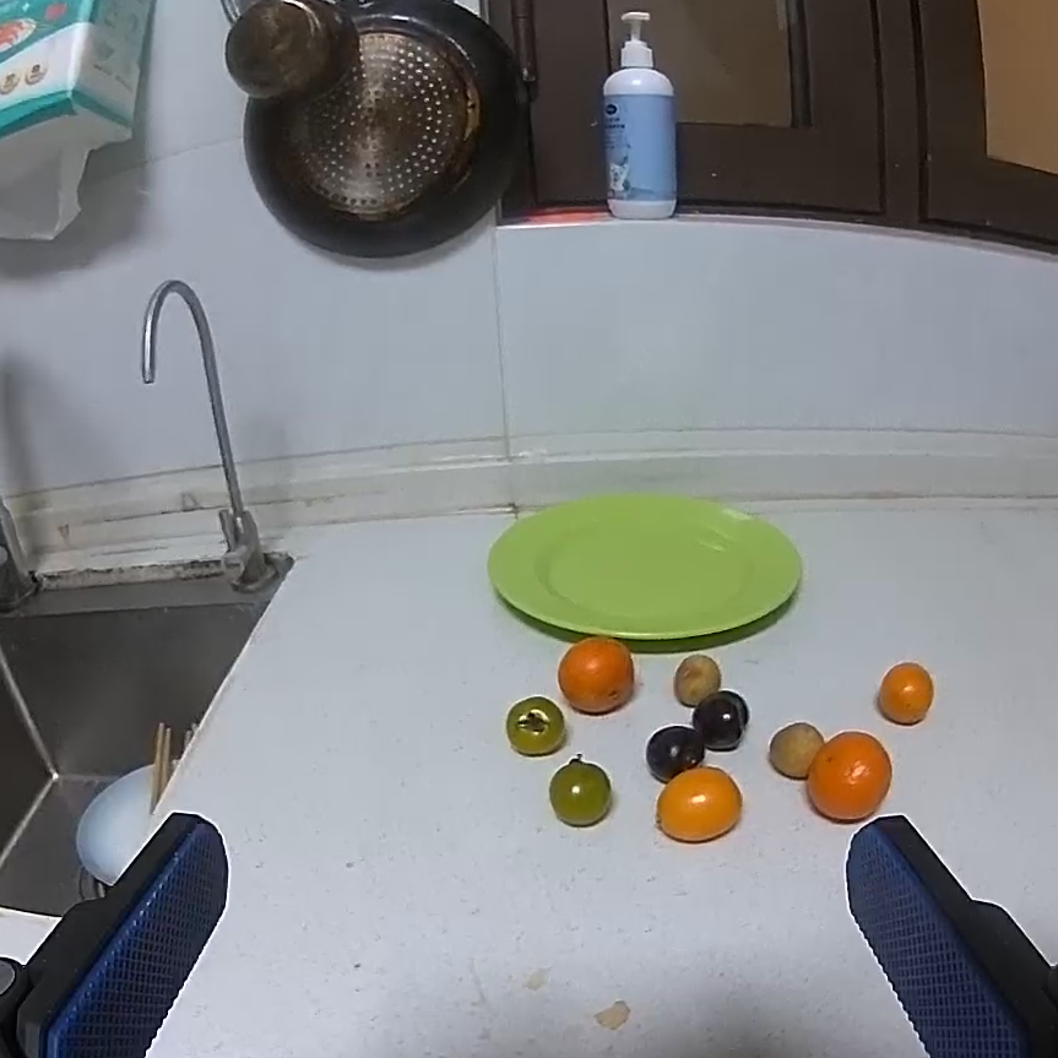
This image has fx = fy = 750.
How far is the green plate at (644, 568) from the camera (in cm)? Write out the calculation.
True size ≈ 21.7 cm
Edge pixels: (489, 568), (801, 568)
Size in the image = 801 - 489 = 312 px
Distance = focal length * true size / size in the image = 750 * 21.7 / 312 = 52.2 cm
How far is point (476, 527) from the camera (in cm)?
63.4
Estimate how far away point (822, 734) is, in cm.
34.1
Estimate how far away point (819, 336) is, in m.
0.597
